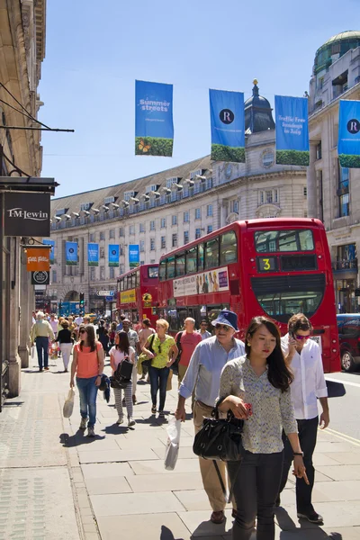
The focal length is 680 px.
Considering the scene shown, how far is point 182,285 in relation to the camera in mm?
23828

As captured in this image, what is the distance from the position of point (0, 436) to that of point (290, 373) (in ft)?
21.6

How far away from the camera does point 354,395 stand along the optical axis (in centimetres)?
1511

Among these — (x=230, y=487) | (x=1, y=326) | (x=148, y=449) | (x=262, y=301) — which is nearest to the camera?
(x=230, y=487)

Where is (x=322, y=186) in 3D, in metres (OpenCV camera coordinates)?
(11.09, -6.47, 52.66)

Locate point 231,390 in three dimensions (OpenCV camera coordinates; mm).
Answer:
(341, 792, 4465)

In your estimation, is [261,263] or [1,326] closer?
[1,326]

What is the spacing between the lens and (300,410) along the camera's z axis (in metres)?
5.95

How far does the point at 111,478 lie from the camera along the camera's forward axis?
7387mm

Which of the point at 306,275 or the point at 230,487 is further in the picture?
the point at 306,275

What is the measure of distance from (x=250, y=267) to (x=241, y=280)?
0.38 m

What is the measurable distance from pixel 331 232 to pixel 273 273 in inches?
1329

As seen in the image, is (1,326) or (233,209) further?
(233,209)

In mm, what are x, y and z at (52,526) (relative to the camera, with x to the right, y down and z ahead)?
(-1057, 2126, 5625)

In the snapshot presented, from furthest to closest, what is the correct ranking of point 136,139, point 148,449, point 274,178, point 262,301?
point 274,178, point 136,139, point 262,301, point 148,449

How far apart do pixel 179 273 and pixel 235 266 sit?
751 cm

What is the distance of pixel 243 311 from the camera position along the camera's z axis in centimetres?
1631

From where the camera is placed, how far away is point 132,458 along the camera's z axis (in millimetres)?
8453

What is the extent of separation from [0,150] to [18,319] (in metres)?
6.41

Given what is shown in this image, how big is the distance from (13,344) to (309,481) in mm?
10087

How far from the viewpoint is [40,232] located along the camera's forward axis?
11172mm

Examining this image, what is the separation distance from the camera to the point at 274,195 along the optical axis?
69.9m

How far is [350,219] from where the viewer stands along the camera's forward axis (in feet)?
154
